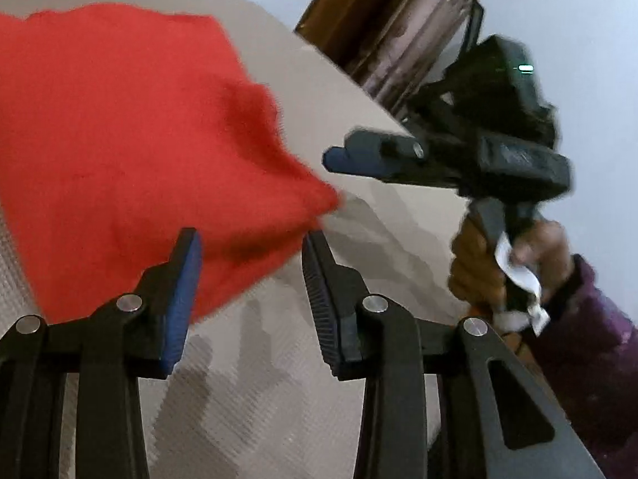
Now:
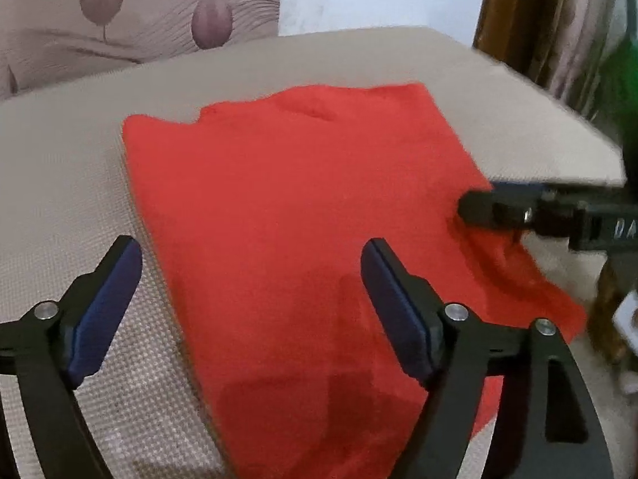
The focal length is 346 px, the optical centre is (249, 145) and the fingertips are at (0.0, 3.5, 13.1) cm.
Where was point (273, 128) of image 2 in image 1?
[85, 30]
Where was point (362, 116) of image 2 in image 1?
[160, 35]
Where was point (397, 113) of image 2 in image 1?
[190, 37]
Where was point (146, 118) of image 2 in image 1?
out of view
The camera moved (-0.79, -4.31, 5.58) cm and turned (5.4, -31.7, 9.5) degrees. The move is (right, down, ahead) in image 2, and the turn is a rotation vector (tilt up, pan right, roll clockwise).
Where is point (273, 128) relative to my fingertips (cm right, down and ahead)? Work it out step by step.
Same point in image 1: (85, 30)
Lens distortion: too large to triangulate
Depth ≈ 23.3 cm
Right of the camera = (x - centre x) * depth / focal length = (273 - 249) * 23.3 / 346 = 1.6 cm
Down from the camera = (y - centre y) * depth / focal length = (128 - 145) * 23.3 / 346 = -1.1 cm
From the fingertips = (right, down, depth) - fingertips = (1.6, -1.1, 23.3) - (0.0, 3.5, 13.1) = (1.6, -4.6, 10.2) cm
Between the fingers? no
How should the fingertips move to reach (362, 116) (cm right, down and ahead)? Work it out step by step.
Same point in image 1: (160, 35)
Lens distortion: too large to triangulate
Depth ≈ 23.9 cm
Right of the camera ≈ 8.1 cm
Down from the camera ≈ -2.1 cm
From the fingertips = (right, down, depth) - fingertips = (8.1, -2.1, 23.9) - (0.0, 3.5, 13.1) = (8.1, -5.6, 10.8) cm
Between the fingers? no
